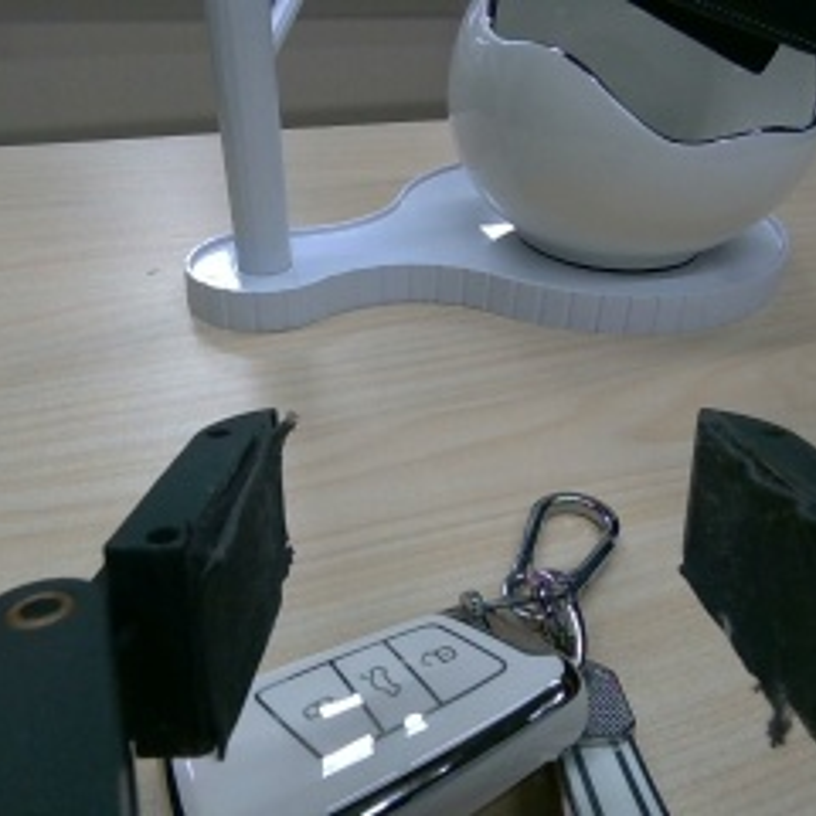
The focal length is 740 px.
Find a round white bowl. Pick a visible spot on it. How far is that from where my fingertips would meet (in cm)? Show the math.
Where the fingertips would meet: pixel (491, 457), depth ≈ 11.4 cm
Round white bowl: pixel (637, 144), depth ≈ 22.3 cm
Forward = object depth − fingertip depth = 22.3 − 11.4 = 10.9 cm
Right of the fingertips ≈ 5.4 cm
Down from the fingertips ≈ -8.8 cm
Straight-line distance = √(forward² + right² + down²) = √(10.9² + 5.4² + (-8.8)²) = 15.0 cm
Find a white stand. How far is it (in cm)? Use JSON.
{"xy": [430, 249], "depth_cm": 28.2}
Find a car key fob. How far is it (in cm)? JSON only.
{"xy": [406, 722], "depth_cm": 11.1}
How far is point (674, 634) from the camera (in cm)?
15.7
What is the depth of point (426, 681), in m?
0.118
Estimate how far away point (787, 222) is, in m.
0.365
